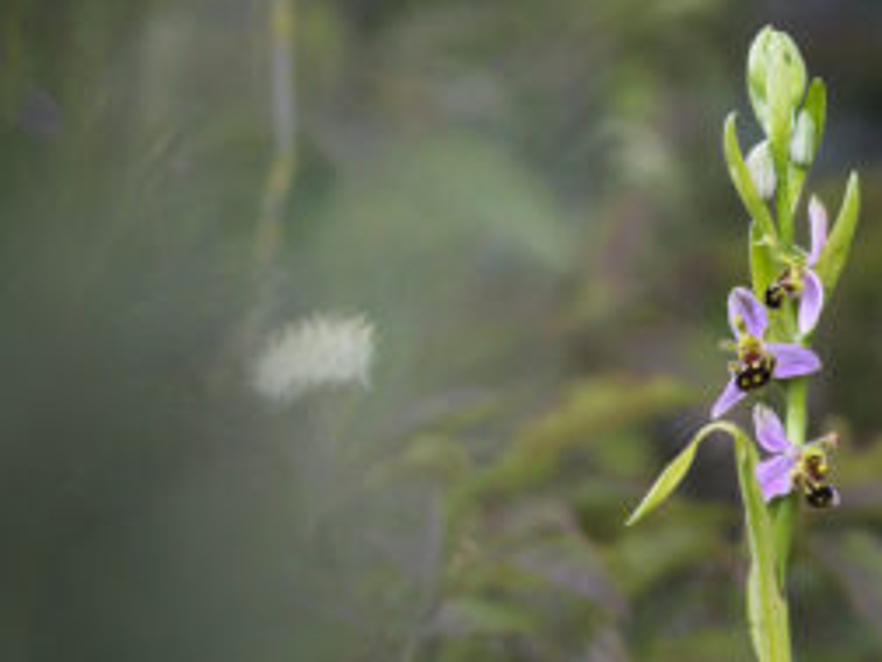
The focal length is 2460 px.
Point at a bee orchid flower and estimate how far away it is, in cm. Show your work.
Pixel: (757, 352)
Edges: (747, 288), (757, 390)
Span in pixels = sqrt((757 - 747)^2 + (390 - 288)^2) = 102 px
Actual span ≈ 2.3 cm
Distance = focal length * actual span / span in pixels = 2460 * 2.3 / 102 = 55.5 cm
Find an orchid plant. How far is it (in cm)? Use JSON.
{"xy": [764, 373], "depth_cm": 54.8}
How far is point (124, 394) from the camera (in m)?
0.51
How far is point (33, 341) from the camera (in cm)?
49.1
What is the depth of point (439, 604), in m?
0.69
